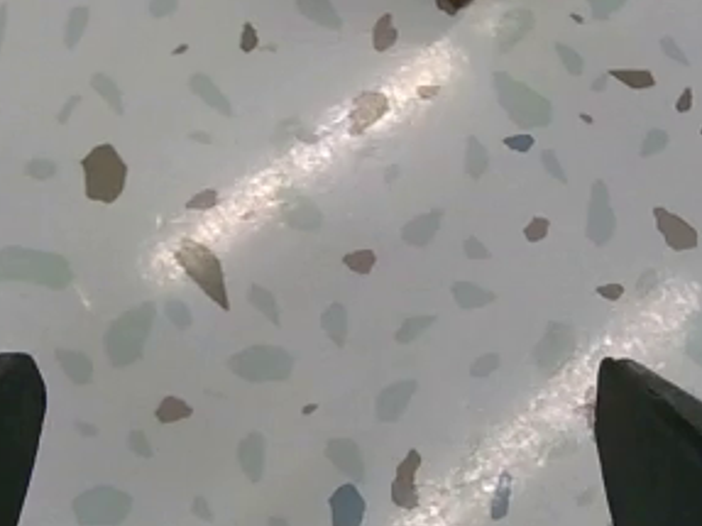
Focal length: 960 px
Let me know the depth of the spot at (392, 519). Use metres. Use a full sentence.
The camera sees the spot at (392, 519) at a depth of 0.320 m.

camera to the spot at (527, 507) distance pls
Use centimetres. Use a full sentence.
In this image, the depth of the spot at (527, 507) is roughly 33.0 cm.

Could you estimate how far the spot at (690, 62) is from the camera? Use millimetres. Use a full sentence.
Along the camera's viewing axis, the spot at (690, 62) is 361 mm out.

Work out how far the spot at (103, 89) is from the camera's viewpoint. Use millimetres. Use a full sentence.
The camera is separated from the spot at (103, 89) by 313 mm.

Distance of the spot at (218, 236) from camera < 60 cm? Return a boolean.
True

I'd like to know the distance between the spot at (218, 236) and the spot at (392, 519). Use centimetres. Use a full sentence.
The distance separating the spot at (218, 236) and the spot at (392, 519) is roughly 11.0 cm.

